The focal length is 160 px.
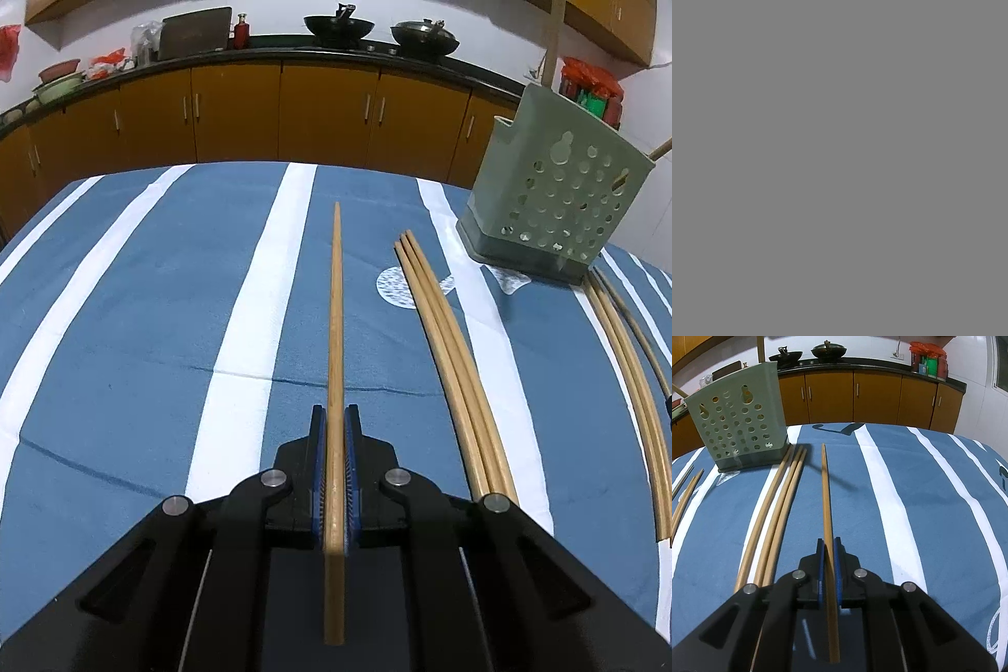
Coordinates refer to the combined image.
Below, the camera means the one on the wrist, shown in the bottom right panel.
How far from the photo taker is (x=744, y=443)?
0.18 m

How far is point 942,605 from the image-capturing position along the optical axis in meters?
0.09

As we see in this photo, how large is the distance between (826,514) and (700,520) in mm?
168

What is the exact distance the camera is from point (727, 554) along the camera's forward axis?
12.3 cm

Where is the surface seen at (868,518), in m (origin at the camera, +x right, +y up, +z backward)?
(0.028, -0.015, -0.155)

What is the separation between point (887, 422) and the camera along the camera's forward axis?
51.51 inches

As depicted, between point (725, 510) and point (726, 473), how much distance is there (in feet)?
0.29

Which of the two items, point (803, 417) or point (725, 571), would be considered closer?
point (725, 571)

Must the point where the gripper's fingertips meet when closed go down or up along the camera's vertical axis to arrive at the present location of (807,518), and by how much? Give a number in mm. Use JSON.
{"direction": "up", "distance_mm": 22}

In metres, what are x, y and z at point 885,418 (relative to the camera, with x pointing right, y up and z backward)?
(0.429, 0.785, -1.276)

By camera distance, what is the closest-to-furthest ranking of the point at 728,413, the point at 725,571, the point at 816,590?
the point at 816,590
the point at 725,571
the point at 728,413

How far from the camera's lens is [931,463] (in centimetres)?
22.7

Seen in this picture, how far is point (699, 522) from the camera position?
0.14 m

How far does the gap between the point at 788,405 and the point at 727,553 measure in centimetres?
136.6

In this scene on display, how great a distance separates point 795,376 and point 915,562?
1.39 meters

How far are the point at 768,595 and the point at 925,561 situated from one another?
0.422 ft

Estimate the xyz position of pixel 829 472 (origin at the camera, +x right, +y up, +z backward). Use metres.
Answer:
(-0.014, 0.041, -0.202)

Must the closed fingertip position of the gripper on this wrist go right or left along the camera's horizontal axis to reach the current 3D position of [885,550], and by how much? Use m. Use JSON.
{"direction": "right", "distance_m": 0.049}

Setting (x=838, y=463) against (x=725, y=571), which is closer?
(x=725, y=571)

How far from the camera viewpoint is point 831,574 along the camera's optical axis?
0.12m

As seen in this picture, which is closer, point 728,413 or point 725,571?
point 725,571

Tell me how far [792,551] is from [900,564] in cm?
9.6

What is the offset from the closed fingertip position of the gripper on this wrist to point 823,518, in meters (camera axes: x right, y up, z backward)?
(-0.008, 0.022, -0.026)

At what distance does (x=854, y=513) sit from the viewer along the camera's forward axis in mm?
160

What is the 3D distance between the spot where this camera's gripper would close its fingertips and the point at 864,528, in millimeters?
39

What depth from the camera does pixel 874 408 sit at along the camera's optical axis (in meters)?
1.21

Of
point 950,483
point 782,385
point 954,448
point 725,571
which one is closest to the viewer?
point 725,571
